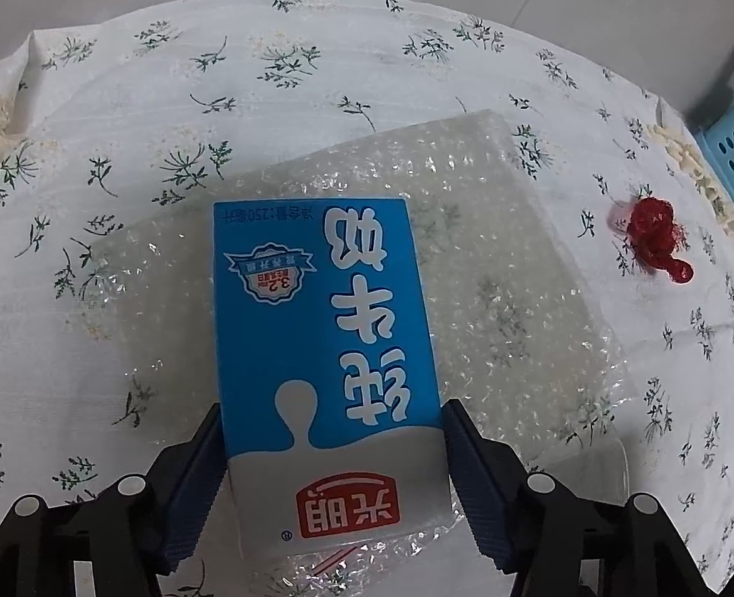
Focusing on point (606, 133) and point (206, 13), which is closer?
point (206, 13)

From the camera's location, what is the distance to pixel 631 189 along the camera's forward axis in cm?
24.4

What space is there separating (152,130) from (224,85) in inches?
1.96

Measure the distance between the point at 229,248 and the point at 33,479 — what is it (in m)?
0.14

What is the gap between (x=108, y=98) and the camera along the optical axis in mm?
169

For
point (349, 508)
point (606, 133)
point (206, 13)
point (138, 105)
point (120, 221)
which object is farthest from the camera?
point (606, 133)

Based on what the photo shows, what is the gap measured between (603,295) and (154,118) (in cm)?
27.6

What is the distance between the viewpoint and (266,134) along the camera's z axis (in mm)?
181

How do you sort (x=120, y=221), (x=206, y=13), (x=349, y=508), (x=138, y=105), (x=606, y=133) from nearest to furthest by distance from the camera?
(x=349, y=508)
(x=120, y=221)
(x=138, y=105)
(x=206, y=13)
(x=606, y=133)

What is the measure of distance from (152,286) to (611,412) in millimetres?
244

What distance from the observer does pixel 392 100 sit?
0.680 feet

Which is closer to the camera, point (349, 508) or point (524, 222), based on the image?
point (349, 508)

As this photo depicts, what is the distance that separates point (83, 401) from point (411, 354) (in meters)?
0.14

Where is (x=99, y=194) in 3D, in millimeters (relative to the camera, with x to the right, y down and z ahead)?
(-130, -54, 152)

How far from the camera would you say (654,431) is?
187 millimetres

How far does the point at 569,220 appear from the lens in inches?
8.38

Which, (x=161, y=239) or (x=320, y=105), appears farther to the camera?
(x=320, y=105)

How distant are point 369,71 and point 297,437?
0.21 metres

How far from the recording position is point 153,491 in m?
0.07

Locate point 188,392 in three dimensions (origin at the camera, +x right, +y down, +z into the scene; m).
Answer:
(-0.071, 0.037, 0.139)

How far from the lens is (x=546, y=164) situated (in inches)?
8.76

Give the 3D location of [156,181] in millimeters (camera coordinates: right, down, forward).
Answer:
(-100, -58, 161)

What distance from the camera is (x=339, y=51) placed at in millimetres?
213
